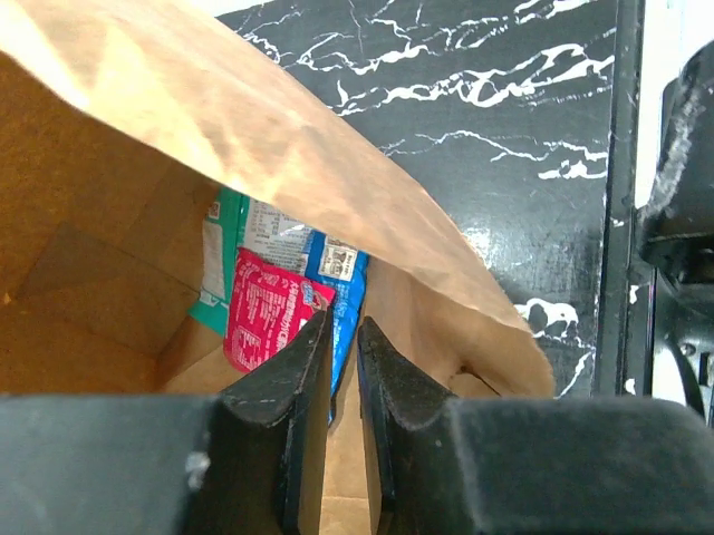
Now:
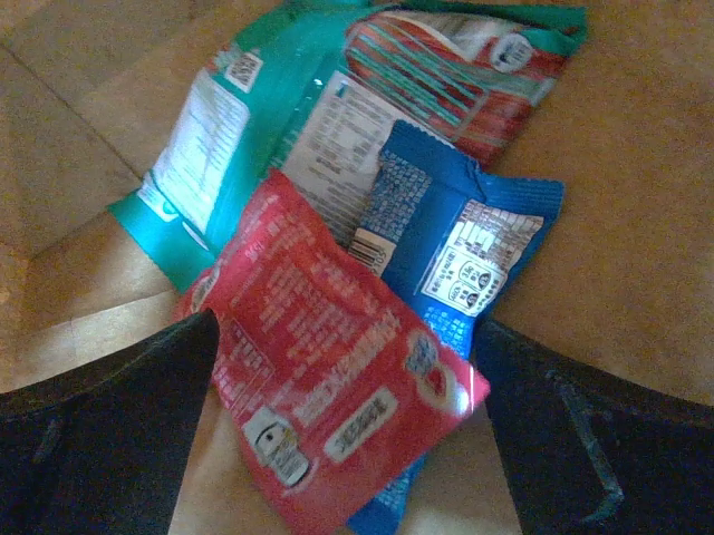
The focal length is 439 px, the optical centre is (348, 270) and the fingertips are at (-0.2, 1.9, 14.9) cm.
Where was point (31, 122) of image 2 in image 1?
[139, 282]
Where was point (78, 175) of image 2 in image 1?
[167, 302]
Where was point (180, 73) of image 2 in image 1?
[196, 229]
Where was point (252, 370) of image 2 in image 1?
[252, 345]
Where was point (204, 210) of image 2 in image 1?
[221, 286]
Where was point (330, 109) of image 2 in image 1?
[255, 209]
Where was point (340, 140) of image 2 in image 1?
[264, 221]
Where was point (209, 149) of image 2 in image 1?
[215, 255]
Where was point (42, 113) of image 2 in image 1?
[143, 275]
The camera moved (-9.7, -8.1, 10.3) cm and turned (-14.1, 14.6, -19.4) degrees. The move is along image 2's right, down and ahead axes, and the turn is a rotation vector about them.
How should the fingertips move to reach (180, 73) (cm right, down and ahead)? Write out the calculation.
In image 1: (196, 229)
Lens distortion: small
Corrected for the turn = (196, 229) rotated by (14.1, -14.6, 19.4) degrees = (88, 21)
Parallax in x = 88 - 180 = -92 px
Pixels from centre = 88 - 348 = -260 px
Depth = (focal length * move right - pixels from centre * move ahead) / parallax = (439 * (-9.7) - (-260) * 10.3) / (-92) = (-4258.3 - (-2678)) / (-92) = -1580.3 / (-92) = 17.2 cm
Right of the camera = (x - centre x) * depth / focal length = (180 - 348) * 17.2 / 439 = -6.6 cm
Down from the camera = (y - centre y) * depth / focal length = (73 - 270) * 17.2 / 439 = -7.7 cm
From the fingertips = (right, down, depth) - fingertips = (-6.6, -7.7, 17.2) - (-0.2, 1.9, 14.9) = (-6.4, -9.6, 2.3) cm
If I closed now, would that point be between the fingertips? no
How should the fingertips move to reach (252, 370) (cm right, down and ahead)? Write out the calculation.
In image 1: (252, 345)
Lens distortion: small
Corrected for the turn = (252, 345) rotated by (14.1, -14.6, 19.4) degrees = (124, 180)
Parallax in y = 180 - 370 = -190 px
Pixels from centre = 180 - 270 = -90 px
Depth = (focal length * move down - pixels from centre * move ahead) / parallax = (439 * (-8.1) - (-90) * 10.3) / (-190) = (-3555.9 - (-927)) / (-190) = -2628.9 / (-190) = 13.8 cm
Right of the camera = (x - centre x) * depth / focal length = (252 - 348) * 13.8 / 439 = -3.0 cm
Down from the camera = (y - centre y) * depth / focal length = (370 - 270) * 13.8 / 439 = 3.1 cm
From the fingertips = (right, down, depth) - fingertips = (-3.0, 3.1, 13.8) - (-0.2, 1.9, 14.9) = (-2.8, 1.2, -1.1) cm
If I closed now, would that point be between the fingertips? maybe
